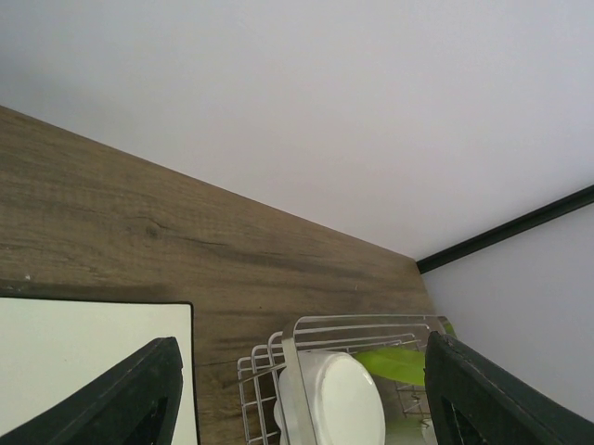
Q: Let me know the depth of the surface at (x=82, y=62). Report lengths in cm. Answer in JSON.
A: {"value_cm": 29.6}
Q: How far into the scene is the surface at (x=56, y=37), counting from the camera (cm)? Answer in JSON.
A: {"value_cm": 27.5}
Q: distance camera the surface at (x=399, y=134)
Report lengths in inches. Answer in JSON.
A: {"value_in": 18.6}
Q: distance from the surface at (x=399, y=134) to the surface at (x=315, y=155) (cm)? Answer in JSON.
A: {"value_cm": 11.3}
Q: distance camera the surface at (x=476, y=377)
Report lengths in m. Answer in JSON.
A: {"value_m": 0.068}
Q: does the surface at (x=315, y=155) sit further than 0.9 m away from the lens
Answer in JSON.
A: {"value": false}
